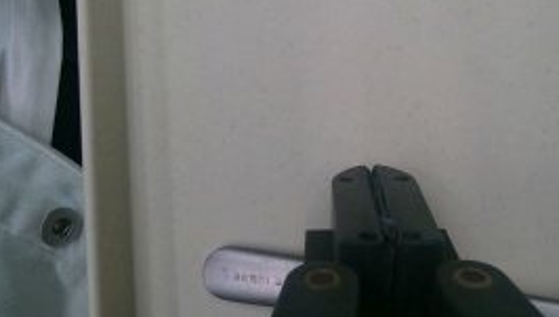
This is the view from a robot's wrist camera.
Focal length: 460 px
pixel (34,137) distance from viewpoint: 21.5 cm.
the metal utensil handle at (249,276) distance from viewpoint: 11.7 cm.
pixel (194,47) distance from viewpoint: 14.1 cm.
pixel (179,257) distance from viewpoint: 13.9 cm.
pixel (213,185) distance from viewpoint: 13.7 cm.
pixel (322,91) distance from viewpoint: 13.2 cm.
